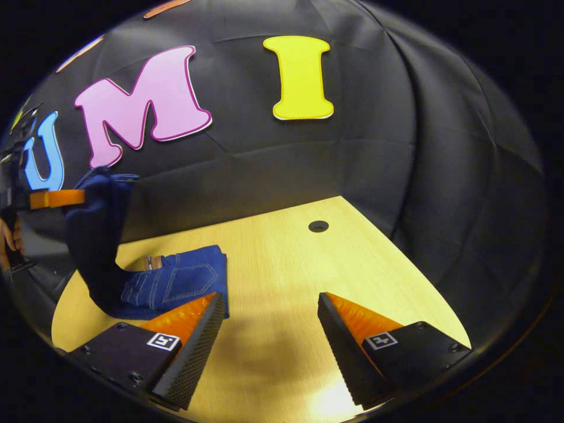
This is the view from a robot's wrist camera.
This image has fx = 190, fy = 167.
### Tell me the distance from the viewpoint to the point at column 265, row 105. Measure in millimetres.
381 mm

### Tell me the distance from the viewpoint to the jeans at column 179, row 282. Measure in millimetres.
343 mm

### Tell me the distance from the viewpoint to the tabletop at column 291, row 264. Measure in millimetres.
401 mm

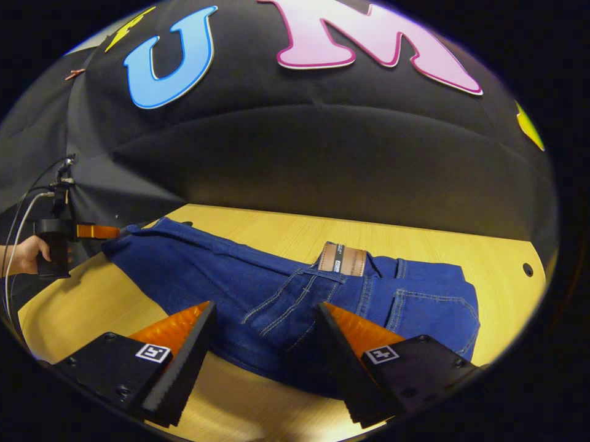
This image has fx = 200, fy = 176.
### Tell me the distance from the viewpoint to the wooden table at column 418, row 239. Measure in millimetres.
345 mm

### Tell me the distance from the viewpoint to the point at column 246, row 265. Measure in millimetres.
283 mm

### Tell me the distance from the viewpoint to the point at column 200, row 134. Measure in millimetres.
339 mm

